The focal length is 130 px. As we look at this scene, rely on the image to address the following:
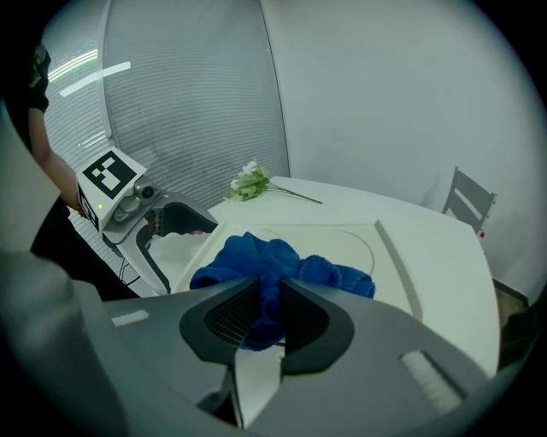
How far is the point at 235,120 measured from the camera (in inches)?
25.18

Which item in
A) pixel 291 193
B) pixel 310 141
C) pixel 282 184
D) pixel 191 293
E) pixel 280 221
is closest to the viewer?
pixel 191 293

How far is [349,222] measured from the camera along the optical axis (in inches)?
10.91

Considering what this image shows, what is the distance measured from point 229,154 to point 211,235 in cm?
65.1

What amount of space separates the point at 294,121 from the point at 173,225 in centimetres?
104.2

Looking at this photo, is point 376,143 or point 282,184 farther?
point 376,143

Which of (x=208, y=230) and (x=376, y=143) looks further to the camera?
(x=376, y=143)

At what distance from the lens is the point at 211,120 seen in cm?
55.0

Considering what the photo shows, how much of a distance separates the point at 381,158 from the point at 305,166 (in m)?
0.57

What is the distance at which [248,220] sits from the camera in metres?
0.34

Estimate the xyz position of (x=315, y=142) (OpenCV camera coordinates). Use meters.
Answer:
(0.314, -0.534, 0.868)

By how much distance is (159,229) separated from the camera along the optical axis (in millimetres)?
176

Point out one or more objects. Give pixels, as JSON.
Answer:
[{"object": "bunched blue cloth", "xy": [257, 256]}]

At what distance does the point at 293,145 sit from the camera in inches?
37.97

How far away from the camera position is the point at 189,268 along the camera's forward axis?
13.7 cm

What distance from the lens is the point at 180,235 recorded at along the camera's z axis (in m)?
0.30

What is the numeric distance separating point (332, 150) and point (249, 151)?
0.59m

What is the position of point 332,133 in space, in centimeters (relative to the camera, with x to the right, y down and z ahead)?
(41.5, -56.8, 77.2)
